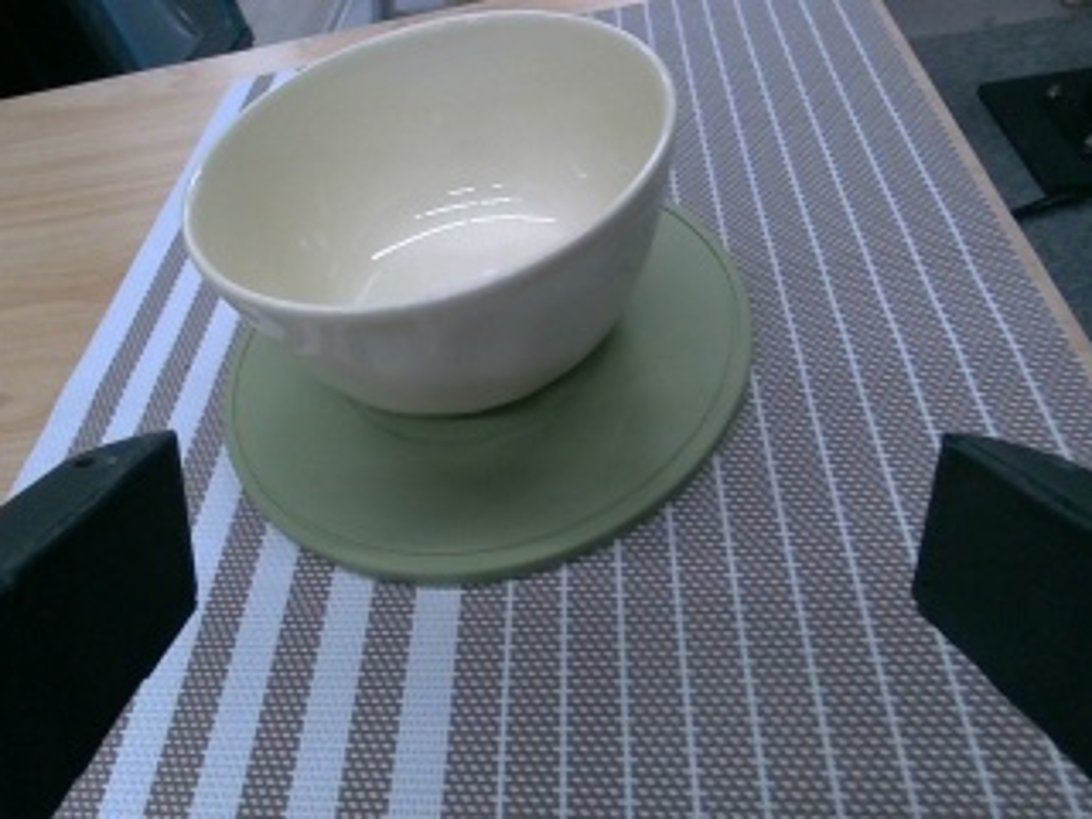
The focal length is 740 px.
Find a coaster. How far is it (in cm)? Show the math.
Position in the image: (537, 476)
Endpoints: (249, 493), (747, 347)
Apparent size = √((747 - 249)² + (493 - 347)²) = 519 px
Actual size ≈ 14.2 cm
Depth = focal length × actual size / apparent size = 740 × 14.2 / 519 = 20.2 cm
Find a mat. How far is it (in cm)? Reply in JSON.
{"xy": [861, 342], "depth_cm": 19.9}
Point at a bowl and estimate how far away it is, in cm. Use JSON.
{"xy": [438, 206], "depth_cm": 24.3}
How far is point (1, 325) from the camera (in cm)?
29.4
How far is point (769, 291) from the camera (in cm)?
21.7
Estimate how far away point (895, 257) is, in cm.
21.5
